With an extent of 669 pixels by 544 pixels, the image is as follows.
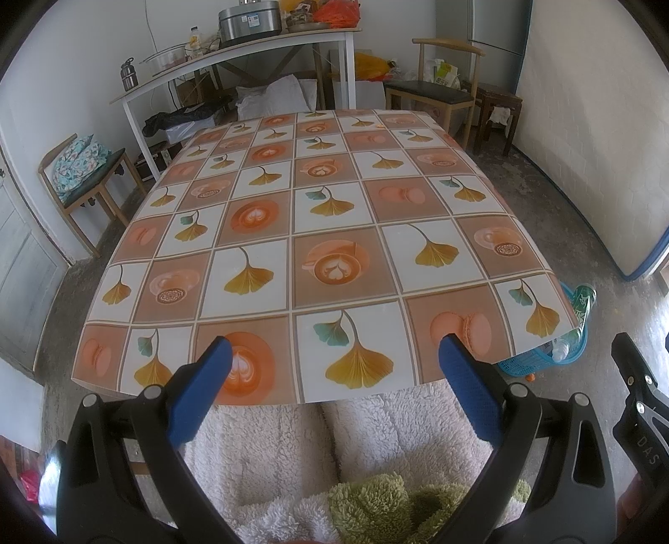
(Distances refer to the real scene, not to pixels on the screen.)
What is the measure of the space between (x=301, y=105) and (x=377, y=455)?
1681 mm

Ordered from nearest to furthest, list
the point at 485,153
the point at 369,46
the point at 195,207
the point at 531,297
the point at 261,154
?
the point at 531,297 < the point at 195,207 < the point at 261,154 < the point at 485,153 < the point at 369,46

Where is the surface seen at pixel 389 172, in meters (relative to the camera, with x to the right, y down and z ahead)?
(0.082, -0.149, 0.360)

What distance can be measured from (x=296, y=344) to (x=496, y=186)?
1.364 metres

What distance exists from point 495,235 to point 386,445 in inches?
10.08

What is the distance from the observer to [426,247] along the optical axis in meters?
0.260

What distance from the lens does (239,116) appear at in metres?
1.159

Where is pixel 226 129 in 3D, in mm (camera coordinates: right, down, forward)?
(-294, -387, 582)

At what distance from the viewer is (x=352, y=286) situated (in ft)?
0.776

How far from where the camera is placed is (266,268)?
0.852ft

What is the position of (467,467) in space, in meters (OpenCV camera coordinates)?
(0.110, 0.163, 0.147)

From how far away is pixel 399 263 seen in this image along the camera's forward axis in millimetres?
250

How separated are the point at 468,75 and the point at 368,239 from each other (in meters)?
1.921

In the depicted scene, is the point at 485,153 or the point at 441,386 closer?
the point at 441,386

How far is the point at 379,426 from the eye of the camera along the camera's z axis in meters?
0.190

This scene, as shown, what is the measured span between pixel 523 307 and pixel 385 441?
0.594 ft

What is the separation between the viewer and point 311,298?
0.232m

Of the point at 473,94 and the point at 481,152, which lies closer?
the point at 473,94

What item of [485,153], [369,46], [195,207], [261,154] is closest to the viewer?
[195,207]

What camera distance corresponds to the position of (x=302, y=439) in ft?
0.655

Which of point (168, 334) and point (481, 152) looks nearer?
point (168, 334)

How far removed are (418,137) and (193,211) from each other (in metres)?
0.428

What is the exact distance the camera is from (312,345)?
20.4 centimetres
